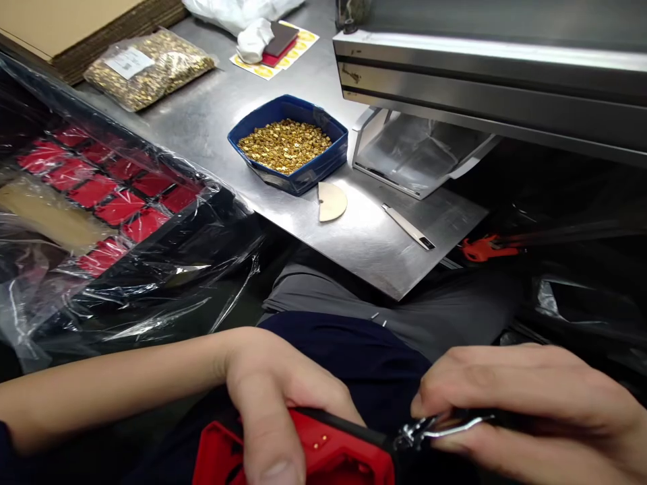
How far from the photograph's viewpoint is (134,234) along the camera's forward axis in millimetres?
441

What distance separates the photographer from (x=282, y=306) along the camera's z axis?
390 millimetres

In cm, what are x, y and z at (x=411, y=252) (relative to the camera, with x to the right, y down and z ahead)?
(16.4, 2.5, 37.9)

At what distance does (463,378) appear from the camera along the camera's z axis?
0.10m

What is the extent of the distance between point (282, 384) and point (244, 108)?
0.60m

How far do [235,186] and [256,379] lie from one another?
16.54 inches

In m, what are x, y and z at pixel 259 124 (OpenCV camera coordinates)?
(-0.112, -0.277, 0.375)

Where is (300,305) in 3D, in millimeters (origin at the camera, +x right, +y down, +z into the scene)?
(-41, 154, 385)

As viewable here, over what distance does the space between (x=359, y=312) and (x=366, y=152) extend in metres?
0.40

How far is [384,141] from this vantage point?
15.39 inches

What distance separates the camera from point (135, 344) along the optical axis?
0.37 meters

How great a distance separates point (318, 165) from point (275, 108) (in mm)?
158

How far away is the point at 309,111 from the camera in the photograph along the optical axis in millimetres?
359

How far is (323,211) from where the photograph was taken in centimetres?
38.9

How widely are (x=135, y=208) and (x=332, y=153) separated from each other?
0.44 metres

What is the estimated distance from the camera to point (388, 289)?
367mm

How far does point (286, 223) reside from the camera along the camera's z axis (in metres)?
0.41

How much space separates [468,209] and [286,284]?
41.1cm
